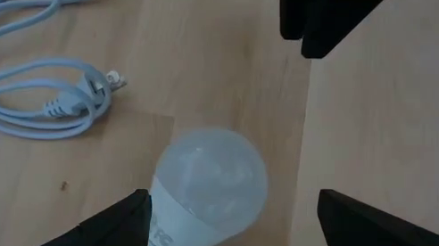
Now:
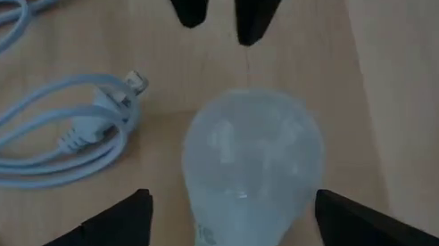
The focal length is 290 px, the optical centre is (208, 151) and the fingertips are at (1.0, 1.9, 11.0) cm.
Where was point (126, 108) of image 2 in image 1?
[102, 96]
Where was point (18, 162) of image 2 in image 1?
[7, 111]
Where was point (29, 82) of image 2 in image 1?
[40, 54]
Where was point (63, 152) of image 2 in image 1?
[44, 115]
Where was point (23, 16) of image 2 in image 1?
[53, 5]
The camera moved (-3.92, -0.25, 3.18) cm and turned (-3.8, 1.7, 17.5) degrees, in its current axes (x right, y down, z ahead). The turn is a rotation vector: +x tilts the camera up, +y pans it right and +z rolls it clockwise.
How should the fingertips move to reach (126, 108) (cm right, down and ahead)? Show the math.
Same point in image 1: (102, 96)
Lens distortion: small
With the camera's turn undone = (102, 96) rotated by (3.8, -1.7, -17.5) degrees = (76, 112)
Shift in x = 76 − 126 = -50 px
Pixels from centre = 76 − 208 = -132 px
Depth = (focal length × move right − pixels from centre × move ahead) ÷ shift = (290 × (-3.92) − (-132) × 3.18) ÷ (-50) = (-1136.8 − (-419.76)) ÷ (-50) = -717.04 ÷ (-50) = 14.3 cm
Right of the camera = (x − centre x) × depth ÷ focal length = (126 − 208) × 14.3 ÷ 290 = -4.0 cm
Down from the camera = (y − centre y) × depth ÷ focal length = (108 − 151) × 14.3 ÷ 290 = -2.1 cm
Offset = (right, down, depth) − fingertips = (-4.0, -2.1, 14.3) − (1.0, 1.9, 11.0) = (-5.0, -4.0, 3.3) cm
Between the fingers? no
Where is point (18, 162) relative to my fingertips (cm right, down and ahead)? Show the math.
Same point in image 1: (7, 111)
Lens distortion: small
With the camera's turn undone = (7, 111) rotated by (3.8, -1.7, -17.5) degrees = (-13, 156)
Shift in x = -13 − 18 = -31 px
Pixels from centre = -13 − 208 = -221 px
Depth = (focal length × move right − pixels from centre × move ahead) ÷ shift = (290 × (-3.92) − (-221) × 3.18) ÷ (-31) = (-1136.8 − (-702.78)) ÷ (-31) = -434.02 ÷ (-31) = 14.0 cm
Right of the camera = (x − centre x) × depth ÷ focal length = (18 − 208) × 14.0 ÷ 290 = -9.2 cm
Down from the camera = (y − centre y) × depth ÷ focal length = (162 − 151) × 14.0 ÷ 290 = 0.5 cm
Offset = (right, down, depth) − fingertips = (-9.2, 0.5, 14.0) − (1.0, 1.9, 11.0) = (-10.2, -1.4, 3.0) cm
Between the fingers? no
